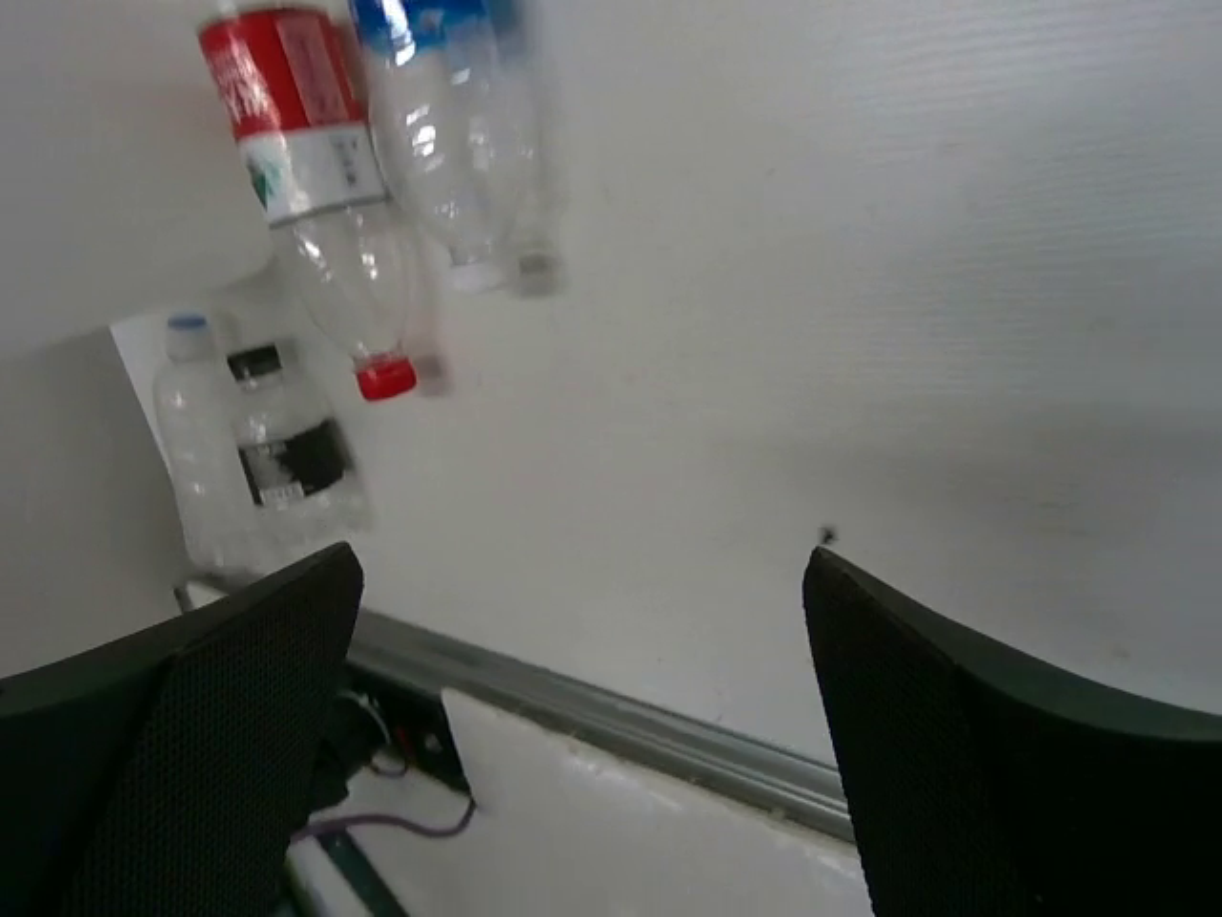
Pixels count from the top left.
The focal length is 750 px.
the black label breadth (cm): 3.9
the black label span (cm): 6.7
d(the black cap located at [249, 363], the bottle located at [273, 58]) (cm): 21.1
camera range to the black label (cm): 49.3
